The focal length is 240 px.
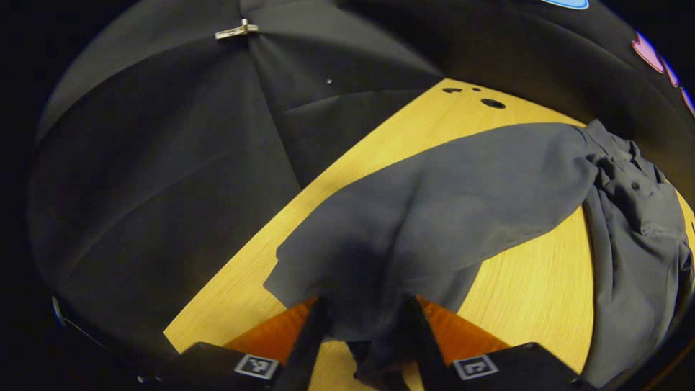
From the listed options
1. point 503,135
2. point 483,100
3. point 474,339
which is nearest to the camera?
point 474,339

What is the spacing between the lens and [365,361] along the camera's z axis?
0.101m

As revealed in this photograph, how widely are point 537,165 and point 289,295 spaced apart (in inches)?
12.47

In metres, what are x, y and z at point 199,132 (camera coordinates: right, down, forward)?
(-0.328, -0.160, 0.418)

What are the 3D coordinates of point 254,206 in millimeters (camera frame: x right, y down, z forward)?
(-250, 30, 583)

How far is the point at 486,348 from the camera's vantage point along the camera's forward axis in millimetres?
61

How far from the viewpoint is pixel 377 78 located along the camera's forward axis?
519mm

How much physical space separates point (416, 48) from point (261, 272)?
2.023ft

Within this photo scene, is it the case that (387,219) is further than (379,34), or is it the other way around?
(379,34)

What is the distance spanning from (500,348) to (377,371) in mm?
71

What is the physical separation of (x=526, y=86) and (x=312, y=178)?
63.7cm

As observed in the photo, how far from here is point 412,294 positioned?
0.434 ft

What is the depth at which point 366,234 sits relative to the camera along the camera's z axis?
17.2 centimetres

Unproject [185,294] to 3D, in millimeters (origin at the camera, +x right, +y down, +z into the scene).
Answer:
(-503, 328, 509)

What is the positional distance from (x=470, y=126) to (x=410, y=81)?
0.955 feet

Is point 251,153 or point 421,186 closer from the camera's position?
point 421,186

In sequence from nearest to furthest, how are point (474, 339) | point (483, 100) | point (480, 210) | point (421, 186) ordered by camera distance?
point (474, 339)
point (480, 210)
point (421, 186)
point (483, 100)

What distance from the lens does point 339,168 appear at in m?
0.275

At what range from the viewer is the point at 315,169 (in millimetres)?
636

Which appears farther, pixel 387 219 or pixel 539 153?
pixel 539 153

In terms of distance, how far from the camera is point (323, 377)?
0.326ft

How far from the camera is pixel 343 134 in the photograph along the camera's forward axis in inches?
23.83

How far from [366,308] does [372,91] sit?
574mm
